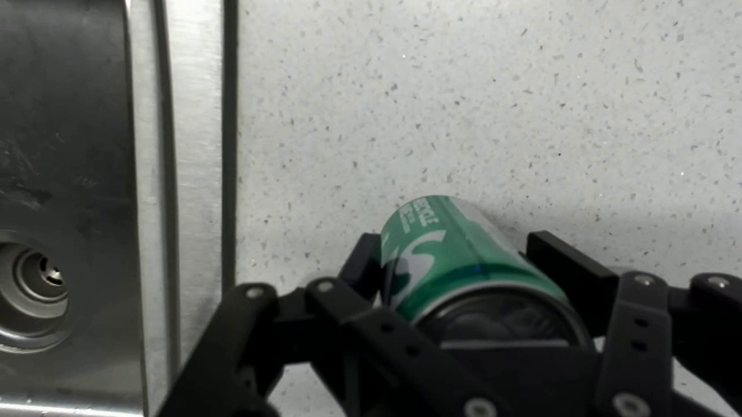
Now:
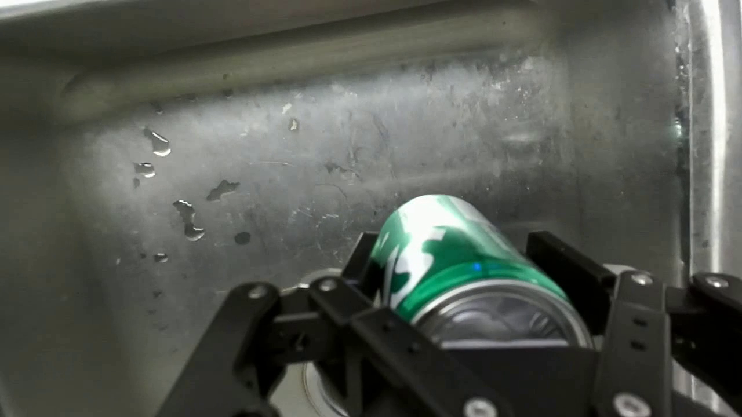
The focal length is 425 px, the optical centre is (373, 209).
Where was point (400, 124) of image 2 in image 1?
[54, 47]
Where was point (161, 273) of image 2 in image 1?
out of view
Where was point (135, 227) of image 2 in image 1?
out of view
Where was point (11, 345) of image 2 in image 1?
out of view
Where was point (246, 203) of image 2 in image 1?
out of view
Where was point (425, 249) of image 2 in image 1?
moved
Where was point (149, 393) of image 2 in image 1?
out of view
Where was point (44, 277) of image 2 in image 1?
out of view
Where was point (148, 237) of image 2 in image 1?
out of view
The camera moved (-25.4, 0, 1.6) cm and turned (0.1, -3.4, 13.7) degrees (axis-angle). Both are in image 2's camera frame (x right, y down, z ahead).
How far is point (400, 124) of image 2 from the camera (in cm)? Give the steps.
Match in image 1: (54, 47)
Lens distortion: small
Without the rotation = (54, 47) rotated by (-0.1, 3.4, -13.7) degrees = (64, 129)
Disparity in x = 64 - 400 = -336 px
Pixels from centre = 64 - 373 = -309 px
Depth = (focal length * move right - pixels from centre * move ahead) / disparity = (425 * (-25.4) - (-309) * 1.6) / (-336) = (-10795 - (-494.4)) / (-336) = -10300.6 / (-336) = 30.7 cm
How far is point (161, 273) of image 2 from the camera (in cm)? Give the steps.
Match in image 1: out of view, so can't triangulate
Depth by eye ~ 33.4 cm
